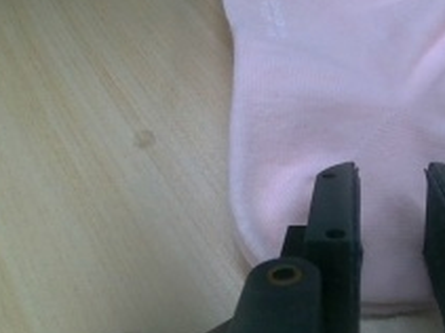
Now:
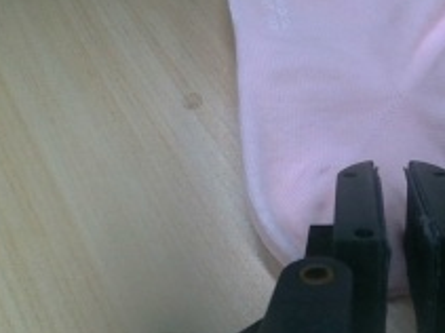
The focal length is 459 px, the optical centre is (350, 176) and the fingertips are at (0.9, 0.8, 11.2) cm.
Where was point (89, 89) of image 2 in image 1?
[31, 126]
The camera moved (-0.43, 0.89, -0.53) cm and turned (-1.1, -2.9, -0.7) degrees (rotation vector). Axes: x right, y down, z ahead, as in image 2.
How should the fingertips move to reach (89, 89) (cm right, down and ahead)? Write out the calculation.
Match in image 1: (31, 126)
Lens distortion: small
With the camera's turn undone = (31, 126) rotated by (1.1, 2.9, 0.7) degrees = (64, 115)
Disparity in y = 115 − 89 = 26 px
Pixels from centre = 115 − 176 = -61 px
Depth = (focal length × move down − pixels from centre × move ahead) ÷ disparity = (459 × 0.89 − (-61) × (-0.53)) ÷ 26 = (408.51 − 32.33) ÷ 26 = 376.18 ÷ 26 = 14.5 cm
Right of the camera = (x − centre x) × depth ÷ focal length = (89 − 350) × 14.5 ÷ 459 = -8.2 cm
Down from the camera = (y − centre y) × depth ÷ focal length = (89 − 176) × 14.5 ÷ 459 = -2.7 cm
From the fingertips = (right, down, depth) − fingertips = (-8.2, -2.7, 14.5) − (0.9, 0.8, 11.2) = (-9.1, -3.5, 3.3) cm
Would closing now pinch that exact spot? no
